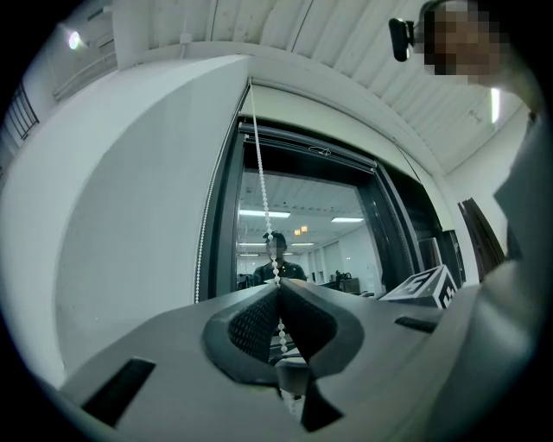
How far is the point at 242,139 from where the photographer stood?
0.46 metres

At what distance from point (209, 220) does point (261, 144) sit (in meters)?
0.39

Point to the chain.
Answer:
(264, 198)

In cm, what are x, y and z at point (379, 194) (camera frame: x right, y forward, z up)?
(58.9, 63.0, 14.2)

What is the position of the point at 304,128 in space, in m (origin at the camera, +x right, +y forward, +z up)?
(0.126, 0.521, 0.419)

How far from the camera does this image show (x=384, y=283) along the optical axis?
54.2 cm

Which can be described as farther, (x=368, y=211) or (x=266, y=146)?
(x=368, y=211)

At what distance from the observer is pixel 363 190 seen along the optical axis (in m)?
0.73

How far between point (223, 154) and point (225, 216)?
0.20 metres

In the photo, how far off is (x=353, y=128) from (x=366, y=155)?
0.909 feet

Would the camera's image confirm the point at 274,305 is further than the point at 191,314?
Yes

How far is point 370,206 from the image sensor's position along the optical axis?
0.68 meters

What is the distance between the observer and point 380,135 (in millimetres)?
964

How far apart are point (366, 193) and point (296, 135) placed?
545 millimetres

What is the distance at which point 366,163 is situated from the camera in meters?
0.64

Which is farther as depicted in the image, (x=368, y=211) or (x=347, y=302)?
(x=368, y=211)

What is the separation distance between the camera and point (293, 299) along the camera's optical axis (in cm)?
8.5

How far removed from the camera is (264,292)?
0.09m
